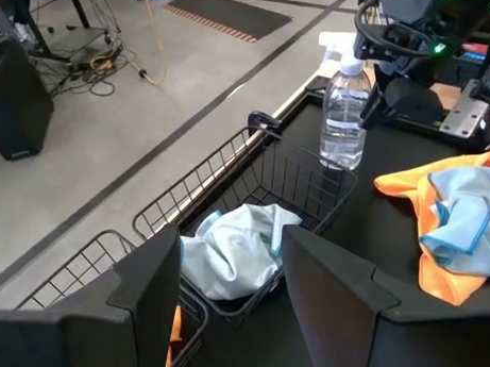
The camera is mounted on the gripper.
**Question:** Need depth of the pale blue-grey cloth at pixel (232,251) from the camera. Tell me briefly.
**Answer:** Looks like 20.4 inches.

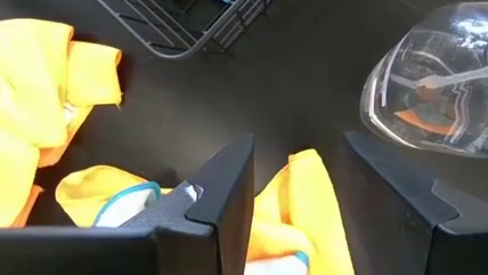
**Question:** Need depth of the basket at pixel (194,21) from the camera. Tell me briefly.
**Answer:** Looks like 14.2 inches.

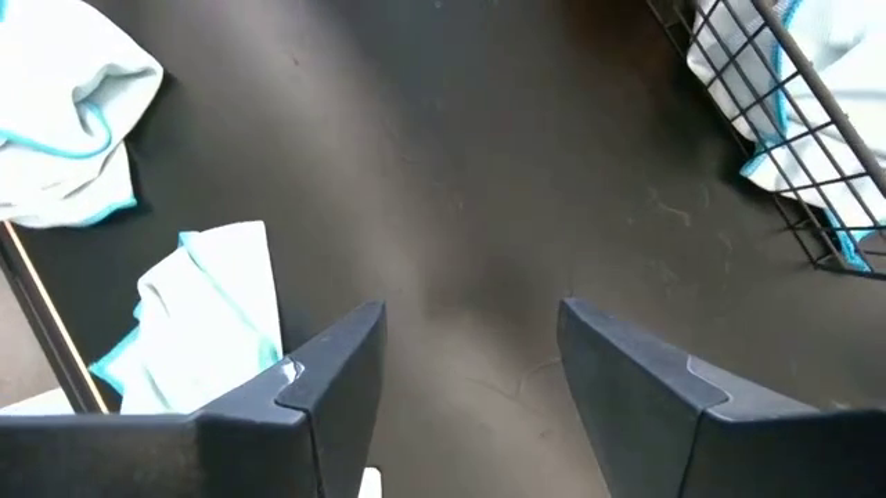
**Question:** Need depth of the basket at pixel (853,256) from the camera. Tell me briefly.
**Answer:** Looks like 11.7 inches.

